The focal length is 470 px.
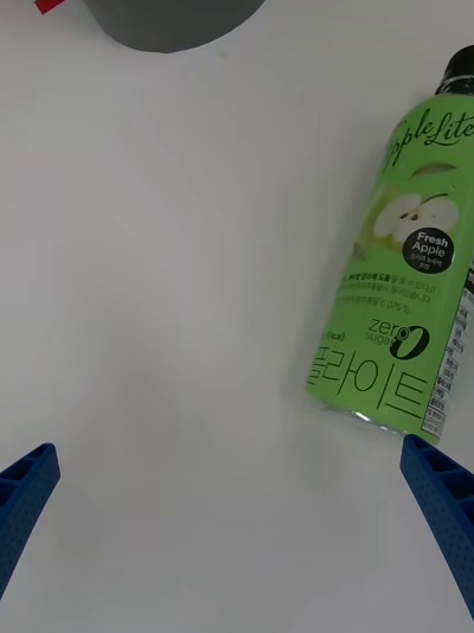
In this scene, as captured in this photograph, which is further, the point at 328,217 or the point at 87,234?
the point at 87,234

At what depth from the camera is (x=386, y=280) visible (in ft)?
0.655

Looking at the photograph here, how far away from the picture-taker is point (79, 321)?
0.297 m

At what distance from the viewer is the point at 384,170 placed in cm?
22.9

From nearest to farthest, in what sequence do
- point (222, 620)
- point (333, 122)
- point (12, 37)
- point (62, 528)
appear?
point (222, 620) → point (62, 528) → point (333, 122) → point (12, 37)

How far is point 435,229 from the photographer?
20.0cm

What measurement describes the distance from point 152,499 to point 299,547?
8.4 centimetres

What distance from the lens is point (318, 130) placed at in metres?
0.296

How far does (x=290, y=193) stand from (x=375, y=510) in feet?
0.609

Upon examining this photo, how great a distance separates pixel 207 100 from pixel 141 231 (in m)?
0.104

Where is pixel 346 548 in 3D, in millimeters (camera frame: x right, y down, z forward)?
(55, 116, 231)

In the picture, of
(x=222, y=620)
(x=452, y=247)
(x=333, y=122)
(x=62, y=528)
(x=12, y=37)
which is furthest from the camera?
(x=12, y=37)

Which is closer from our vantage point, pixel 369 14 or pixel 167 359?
pixel 167 359

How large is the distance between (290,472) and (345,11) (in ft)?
0.991

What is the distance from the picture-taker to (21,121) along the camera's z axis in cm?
35.3

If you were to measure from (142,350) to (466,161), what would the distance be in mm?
197

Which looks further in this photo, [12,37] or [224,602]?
[12,37]

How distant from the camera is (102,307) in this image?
0.296 m

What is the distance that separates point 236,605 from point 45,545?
0.115m

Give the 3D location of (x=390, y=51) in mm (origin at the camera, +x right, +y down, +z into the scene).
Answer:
(99, -171, 300)

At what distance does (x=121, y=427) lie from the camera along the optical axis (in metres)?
0.273

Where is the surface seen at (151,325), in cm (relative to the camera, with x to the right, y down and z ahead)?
(-5.3, 0.5, 28.5)

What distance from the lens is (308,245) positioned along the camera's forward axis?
0.277 m
